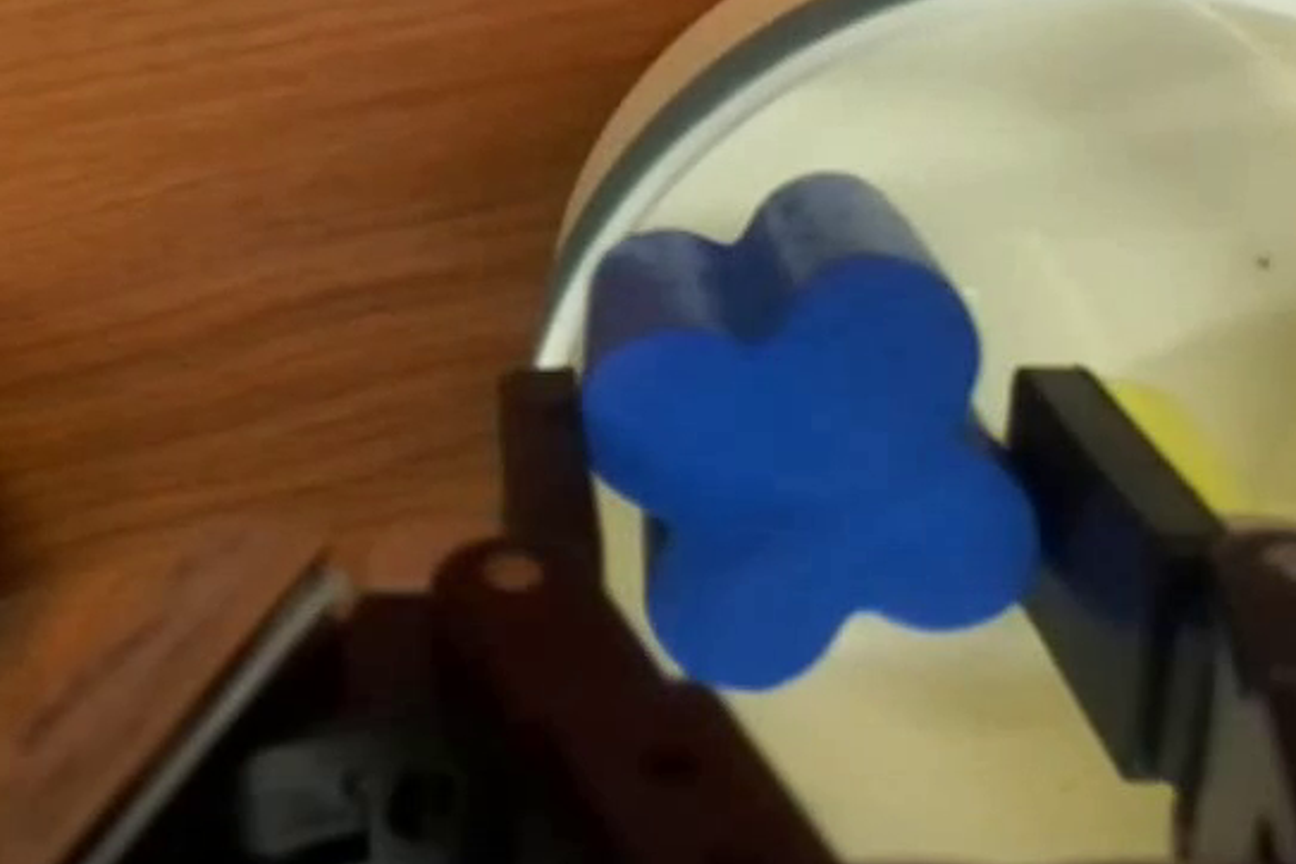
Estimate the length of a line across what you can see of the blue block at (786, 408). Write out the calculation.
Actual size: about 3.9 cm
Endpoints: (735, 241), (851, 615)
Size in pixels = sqrt((851 - 735)^2 + (615 - 241)^2) = 392 px
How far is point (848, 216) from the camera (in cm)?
16.7
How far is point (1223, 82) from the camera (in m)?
0.21
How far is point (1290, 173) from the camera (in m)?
0.22
